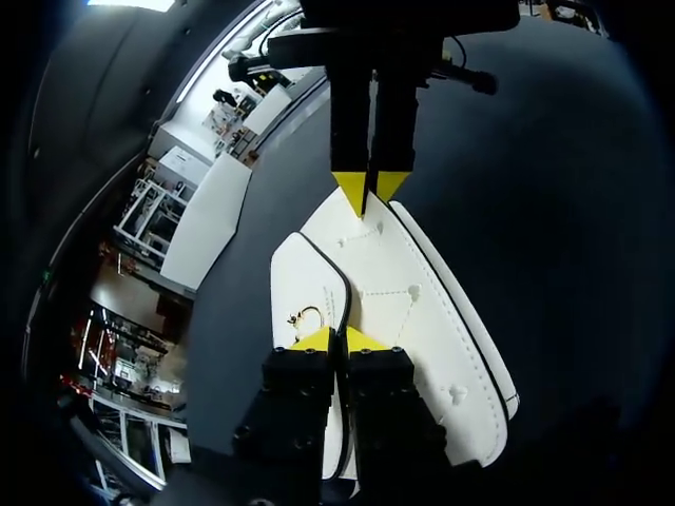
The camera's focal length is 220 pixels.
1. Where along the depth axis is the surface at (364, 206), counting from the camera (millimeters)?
About 157 millimeters
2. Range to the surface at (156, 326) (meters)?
About 2.653 meters
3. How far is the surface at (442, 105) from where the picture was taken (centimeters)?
About 21.7 centimeters
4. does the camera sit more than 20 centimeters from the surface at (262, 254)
Yep
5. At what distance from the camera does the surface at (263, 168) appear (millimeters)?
About 674 millimeters
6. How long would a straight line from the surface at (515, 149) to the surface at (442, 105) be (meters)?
About 0.131 meters
